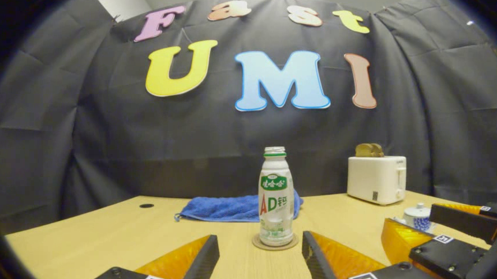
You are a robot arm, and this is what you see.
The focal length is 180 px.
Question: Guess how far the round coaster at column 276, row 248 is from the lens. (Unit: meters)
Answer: 0.318

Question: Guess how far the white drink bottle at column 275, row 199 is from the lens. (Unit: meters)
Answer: 0.314

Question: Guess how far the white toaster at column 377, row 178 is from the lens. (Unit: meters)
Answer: 0.490

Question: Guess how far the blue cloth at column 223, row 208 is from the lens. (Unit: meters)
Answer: 0.513

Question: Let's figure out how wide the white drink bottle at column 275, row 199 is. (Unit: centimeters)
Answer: 6.3

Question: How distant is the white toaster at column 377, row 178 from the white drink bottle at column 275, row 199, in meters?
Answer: 0.392

